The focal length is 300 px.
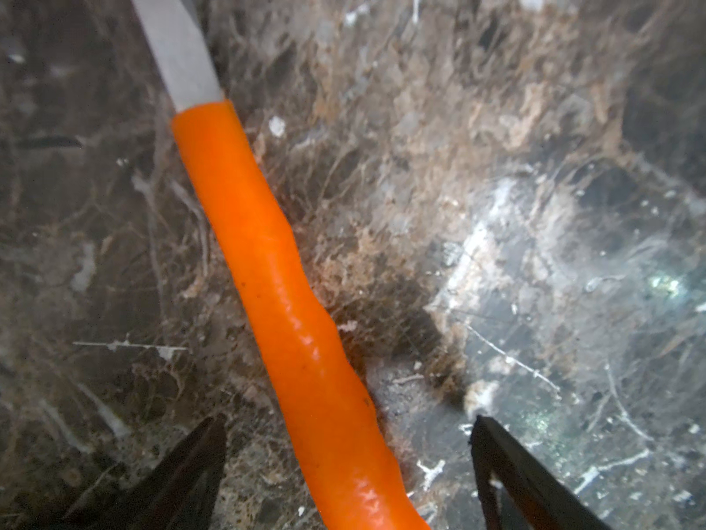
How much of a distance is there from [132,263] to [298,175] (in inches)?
2.14

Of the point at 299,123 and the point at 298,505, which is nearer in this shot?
the point at 299,123

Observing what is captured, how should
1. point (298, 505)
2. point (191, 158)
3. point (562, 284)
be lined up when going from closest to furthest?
point (191, 158) → point (562, 284) → point (298, 505)

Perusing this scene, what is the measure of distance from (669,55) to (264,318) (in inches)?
4.68

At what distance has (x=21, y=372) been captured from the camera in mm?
94

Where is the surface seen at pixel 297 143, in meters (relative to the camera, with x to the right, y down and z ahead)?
(-0.015, -0.030, 0.077)

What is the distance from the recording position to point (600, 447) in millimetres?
112

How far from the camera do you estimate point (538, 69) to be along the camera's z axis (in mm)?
74

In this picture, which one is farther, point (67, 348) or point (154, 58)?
point (67, 348)

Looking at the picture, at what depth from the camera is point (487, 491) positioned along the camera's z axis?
8.5 centimetres

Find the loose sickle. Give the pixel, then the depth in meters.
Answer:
(259, 247), 0.072 meters

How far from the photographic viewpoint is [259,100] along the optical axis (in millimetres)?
74

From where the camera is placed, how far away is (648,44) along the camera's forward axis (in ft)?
0.241

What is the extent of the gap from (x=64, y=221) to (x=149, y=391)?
0.180 ft

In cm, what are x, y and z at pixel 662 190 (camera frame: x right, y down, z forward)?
(8.7, -2.0, 8.4)

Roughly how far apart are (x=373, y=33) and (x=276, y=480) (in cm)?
13.8

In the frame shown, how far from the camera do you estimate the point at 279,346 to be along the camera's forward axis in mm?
78

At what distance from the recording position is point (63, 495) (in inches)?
4.32
